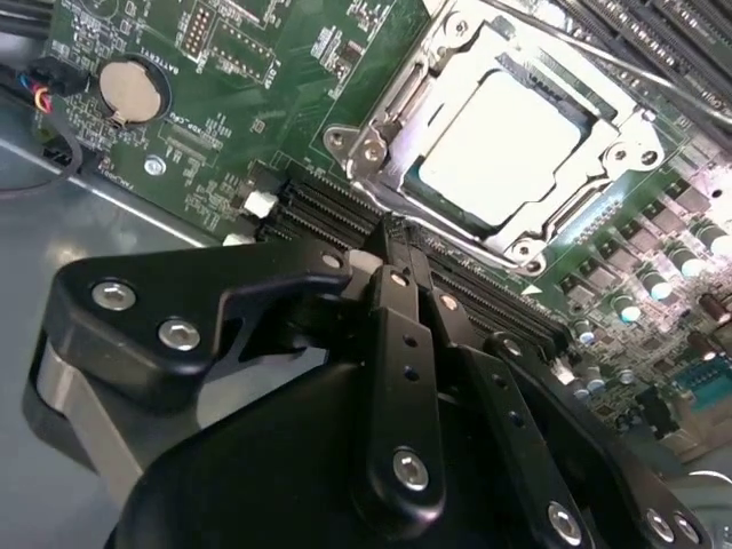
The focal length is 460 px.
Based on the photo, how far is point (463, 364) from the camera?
0.319 feet

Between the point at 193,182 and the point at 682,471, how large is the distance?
0.806ft

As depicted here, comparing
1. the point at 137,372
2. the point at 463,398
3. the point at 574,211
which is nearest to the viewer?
the point at 137,372

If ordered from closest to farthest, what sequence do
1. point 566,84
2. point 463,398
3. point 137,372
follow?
point 137,372
point 463,398
point 566,84

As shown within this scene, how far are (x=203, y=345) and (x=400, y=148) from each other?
10.5 centimetres

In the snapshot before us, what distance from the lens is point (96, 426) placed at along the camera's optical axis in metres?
0.067

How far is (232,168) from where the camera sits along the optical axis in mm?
168

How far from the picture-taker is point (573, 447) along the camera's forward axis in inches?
3.74

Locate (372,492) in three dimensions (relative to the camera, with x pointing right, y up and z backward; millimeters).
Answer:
(1, -28, -58)

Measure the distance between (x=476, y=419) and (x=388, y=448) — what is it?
0.028 metres

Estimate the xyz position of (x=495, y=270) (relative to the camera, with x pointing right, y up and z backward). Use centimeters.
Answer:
(5.4, 0.1, -18.7)

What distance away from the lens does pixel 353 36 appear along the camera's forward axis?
0.141 metres

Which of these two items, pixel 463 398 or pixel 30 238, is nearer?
pixel 463 398

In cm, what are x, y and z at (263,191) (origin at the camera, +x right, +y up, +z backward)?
(-3.5, 2.8, -15.7)

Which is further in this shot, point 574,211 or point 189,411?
point 574,211

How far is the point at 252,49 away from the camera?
0.475ft

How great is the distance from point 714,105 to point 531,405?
0.396 ft

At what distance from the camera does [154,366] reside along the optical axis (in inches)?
2.53

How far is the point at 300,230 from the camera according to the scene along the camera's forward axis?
0.581ft

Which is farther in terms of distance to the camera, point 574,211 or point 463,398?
point 574,211

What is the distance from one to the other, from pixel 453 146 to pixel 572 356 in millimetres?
106

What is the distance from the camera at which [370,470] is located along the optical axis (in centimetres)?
6.0

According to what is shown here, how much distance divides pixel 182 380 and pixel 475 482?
0.049 m
